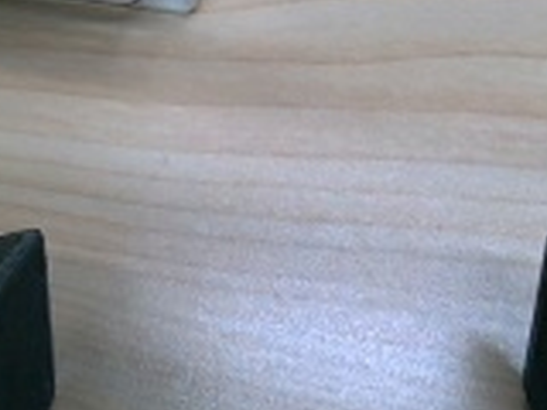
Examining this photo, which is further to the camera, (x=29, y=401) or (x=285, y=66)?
(x=285, y=66)

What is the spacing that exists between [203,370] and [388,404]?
0.086ft

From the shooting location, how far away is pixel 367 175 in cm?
12.4

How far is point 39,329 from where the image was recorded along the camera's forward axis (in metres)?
0.088

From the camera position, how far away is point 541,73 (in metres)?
0.139

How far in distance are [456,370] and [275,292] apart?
0.028m

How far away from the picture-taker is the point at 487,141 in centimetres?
13.0

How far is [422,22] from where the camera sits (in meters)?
0.144

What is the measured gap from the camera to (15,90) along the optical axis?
0.130 meters

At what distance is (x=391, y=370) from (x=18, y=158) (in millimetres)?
69

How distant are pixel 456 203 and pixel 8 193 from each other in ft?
0.238

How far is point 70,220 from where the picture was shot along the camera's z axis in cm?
11.6

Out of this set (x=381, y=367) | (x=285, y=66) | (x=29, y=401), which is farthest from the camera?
(x=285, y=66)

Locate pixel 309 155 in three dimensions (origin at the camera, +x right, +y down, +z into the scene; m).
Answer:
(0.006, -0.008, 0.126)

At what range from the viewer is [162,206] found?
0.119 m

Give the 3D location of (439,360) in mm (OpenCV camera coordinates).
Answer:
(24, 23, 107)

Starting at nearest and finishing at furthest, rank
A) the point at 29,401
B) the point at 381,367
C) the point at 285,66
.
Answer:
1. the point at 29,401
2. the point at 381,367
3. the point at 285,66

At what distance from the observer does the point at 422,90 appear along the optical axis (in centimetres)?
13.5

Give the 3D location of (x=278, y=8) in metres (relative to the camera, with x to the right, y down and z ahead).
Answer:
(0.001, -0.037, 0.144)

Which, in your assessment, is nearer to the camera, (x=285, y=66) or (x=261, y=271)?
(x=261, y=271)

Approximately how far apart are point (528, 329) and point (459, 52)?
0.055 metres

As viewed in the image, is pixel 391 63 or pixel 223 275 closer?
pixel 223 275

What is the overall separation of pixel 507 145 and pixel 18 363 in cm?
8.8
